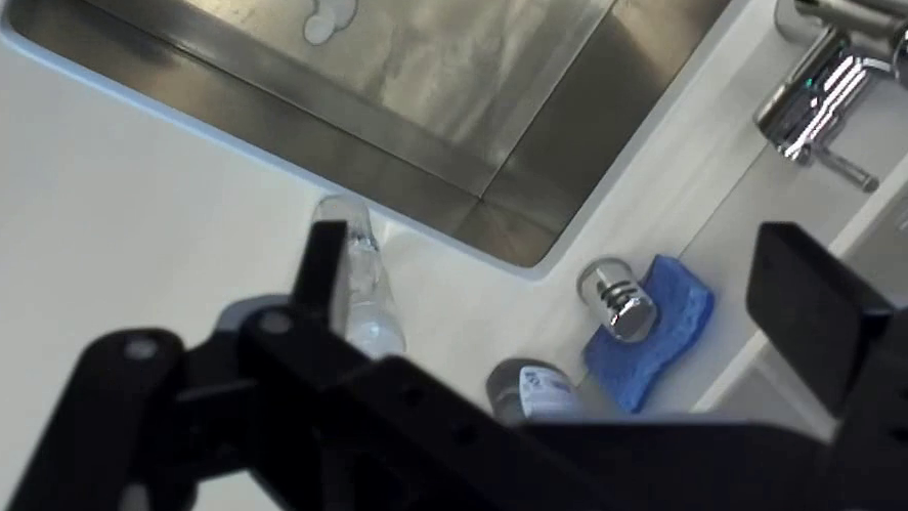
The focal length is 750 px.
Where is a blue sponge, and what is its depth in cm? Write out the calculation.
Position in the image: (628, 365)
Edges: (603, 389), (694, 276)
Apparent size = √((694 - 603)² + (389 - 276)²) = 145 px
True size ≈ 11.1 cm
Distance = focal length · true size / apparent size = 750 · 11.1 / 145 = 57.4 cm
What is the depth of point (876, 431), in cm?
8.5
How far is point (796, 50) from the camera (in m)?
0.540
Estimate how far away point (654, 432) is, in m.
0.094
